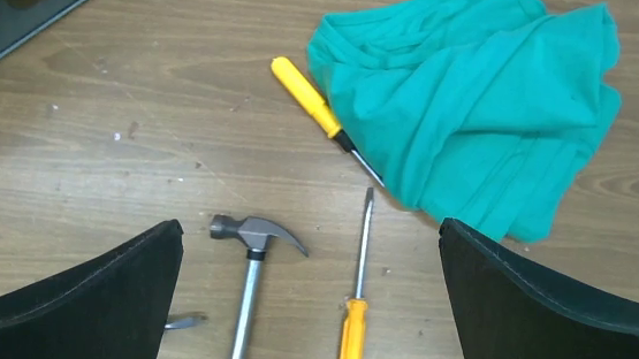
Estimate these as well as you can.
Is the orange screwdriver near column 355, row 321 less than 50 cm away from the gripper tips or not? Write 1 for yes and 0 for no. 1
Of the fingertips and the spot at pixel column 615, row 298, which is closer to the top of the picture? the fingertips
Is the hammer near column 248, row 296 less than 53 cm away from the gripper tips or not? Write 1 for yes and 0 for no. 1
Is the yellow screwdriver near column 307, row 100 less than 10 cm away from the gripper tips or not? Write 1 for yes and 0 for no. 0
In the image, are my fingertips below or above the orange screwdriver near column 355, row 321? above
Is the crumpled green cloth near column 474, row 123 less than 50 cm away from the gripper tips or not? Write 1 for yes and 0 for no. 1
